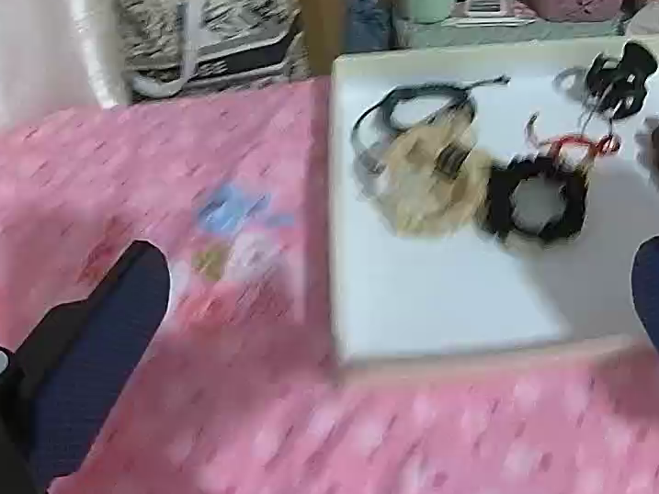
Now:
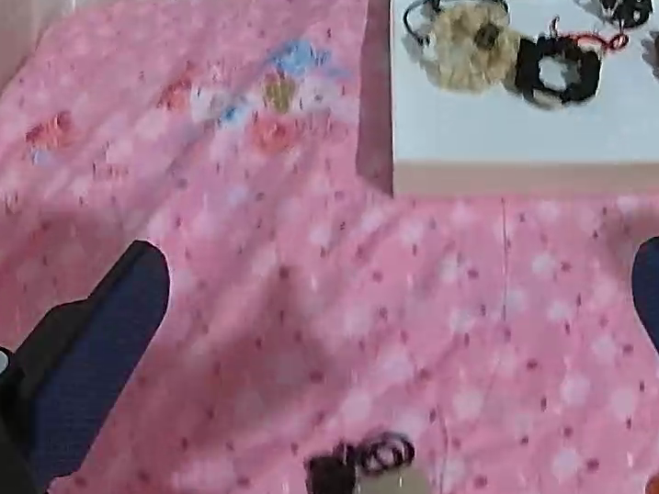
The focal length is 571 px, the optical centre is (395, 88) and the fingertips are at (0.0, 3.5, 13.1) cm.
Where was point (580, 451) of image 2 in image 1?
out of view
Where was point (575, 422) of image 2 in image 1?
out of view
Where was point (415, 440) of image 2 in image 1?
out of view
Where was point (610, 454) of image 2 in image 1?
out of view
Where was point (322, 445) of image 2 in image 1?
out of view
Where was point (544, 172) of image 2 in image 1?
[518, 351]
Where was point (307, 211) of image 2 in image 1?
[250, 414]
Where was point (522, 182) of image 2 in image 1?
[494, 361]
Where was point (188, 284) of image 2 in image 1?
out of view
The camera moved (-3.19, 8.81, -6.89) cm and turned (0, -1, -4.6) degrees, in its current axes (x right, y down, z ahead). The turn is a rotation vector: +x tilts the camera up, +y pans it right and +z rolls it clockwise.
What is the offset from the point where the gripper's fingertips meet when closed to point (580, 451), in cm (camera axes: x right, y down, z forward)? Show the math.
Match in image 1: out of view, so can't triangulate
Depth by eye ≈ 21.0 cm
Right of the camera ≈ 8.4 cm
Down from the camera ≈ 16.5 cm
Offset = (right, down, depth) - fingertips = (8.4, 16.5, 21.0) - (0.0, 3.5, 13.1) = (8.4, 13.0, 7.9) cm
Is that point where the fingertips would close? no
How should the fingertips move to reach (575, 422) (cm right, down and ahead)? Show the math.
Match in image 1: out of view, so can't triangulate
Depth by eye ≈ 22.2 cm
Right of the camera ≈ 8.4 cm
Down from the camera ≈ 15.5 cm
Offset = (right, down, depth) - fingertips = (8.4, 15.5, 22.2) - (0.0, 3.5, 13.1) = (8.4, 12.0, 9.1) cm
Is that point where the fingertips would close? no
